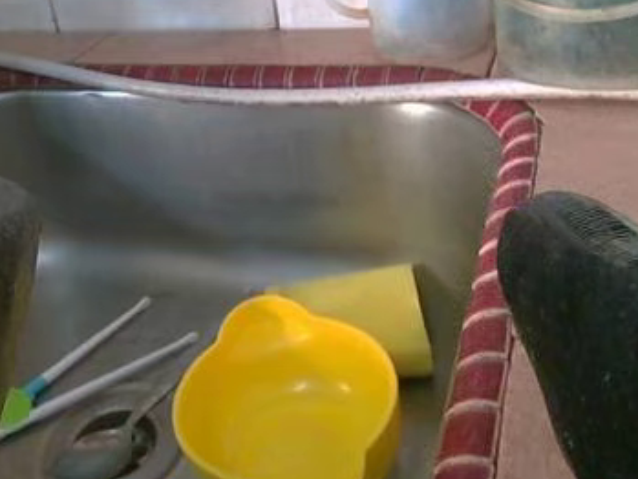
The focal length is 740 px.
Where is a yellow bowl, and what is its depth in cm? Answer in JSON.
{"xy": [286, 408], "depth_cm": 37.5}
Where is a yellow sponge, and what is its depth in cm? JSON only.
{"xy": [375, 300], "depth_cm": 43.2}
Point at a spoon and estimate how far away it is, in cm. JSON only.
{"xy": [99, 456], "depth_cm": 41.6}
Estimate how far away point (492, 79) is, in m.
0.36
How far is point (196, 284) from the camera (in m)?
0.52
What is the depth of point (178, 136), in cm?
47.2
